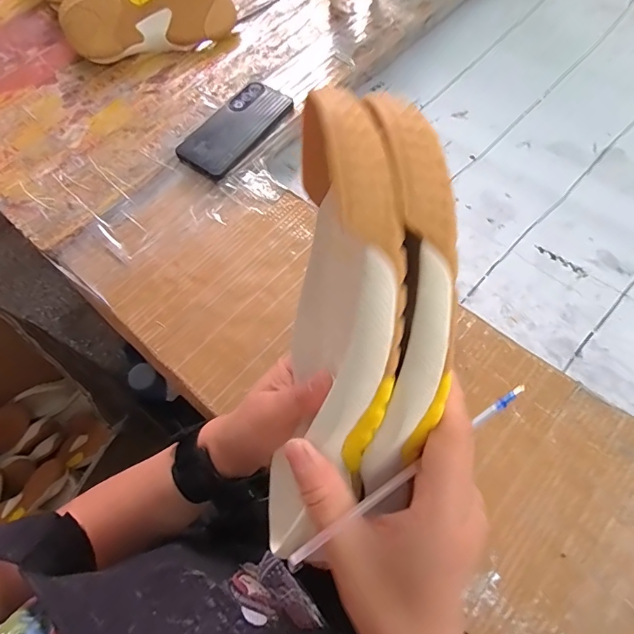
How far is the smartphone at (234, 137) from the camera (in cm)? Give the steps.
Edge pixels: (193, 168), (278, 90)
Physical size across the view ≈ 15.5 cm
Size in pixels = √((278 − 193)² + (168 − 90)²) = 115 px
Focal length ≈ 420 px
Depth = focal length × physical size ÷ size in pixels = 420 × 15.5 ÷ 115 = 56.6 cm
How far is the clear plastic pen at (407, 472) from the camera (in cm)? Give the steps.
Edge pixels: (288, 566), (521, 385)
Physical size across the view ≈ 12.7 cm
Size in pixels = √((521 − 288)² + (566 − 385)²) = 295 px
Depth = focal length × physical size ÷ size in pixels = 420 × 12.7 ÷ 295 = 18.1 cm
